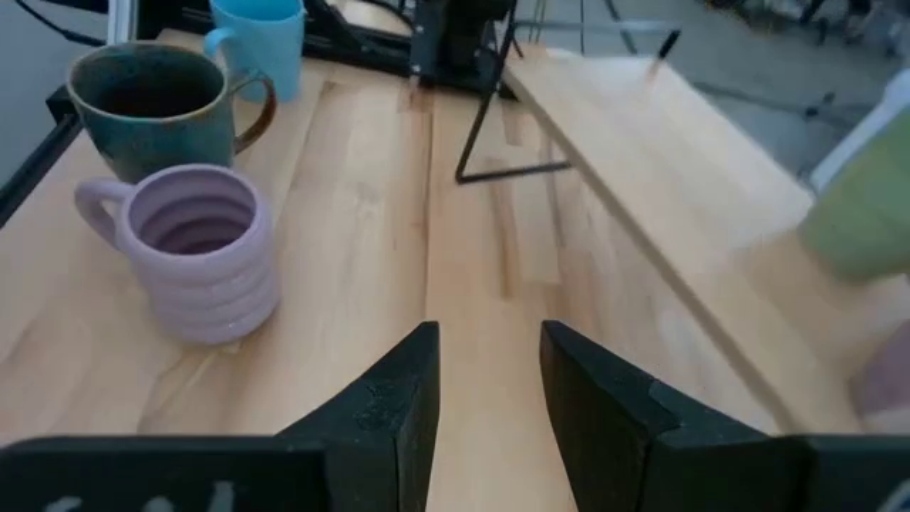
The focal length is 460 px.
<question>The ribbed lilac mug — how long is it? Use millimetres.</question>
<answer>119 millimeters</answer>
<question>Estimate the ribbed lilac mug's real width, not how big it looks in the image. Use millimetres.</question>
<answer>84 millimeters</answer>
<question>Which one is closer up, the ribbed lilac mug or the handle @ column 95, row 191?</question>
<answer>the handle</answer>
<question>I'd like to know the distance between the handle @ column 95, row 191 and the ribbed lilac mug @ column 188, row 228. Use millimetres.</question>
<answer>58 millimeters</answer>
